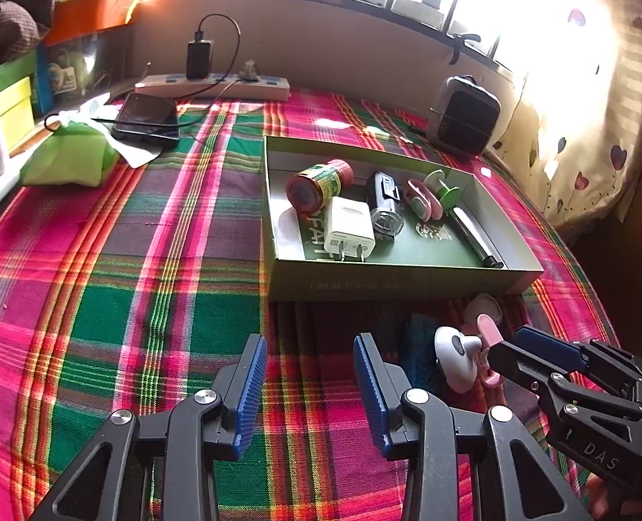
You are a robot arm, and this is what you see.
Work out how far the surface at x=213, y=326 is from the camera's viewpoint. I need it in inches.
About 5.6 inches.
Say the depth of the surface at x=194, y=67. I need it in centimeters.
About 34.8 centimeters.
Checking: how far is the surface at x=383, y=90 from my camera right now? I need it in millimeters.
About 540 millimeters.
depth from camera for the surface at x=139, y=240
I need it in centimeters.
About 16.6 centimeters.
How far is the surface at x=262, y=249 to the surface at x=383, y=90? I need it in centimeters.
About 53.8 centimeters.
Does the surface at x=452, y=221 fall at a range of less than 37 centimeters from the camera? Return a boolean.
True
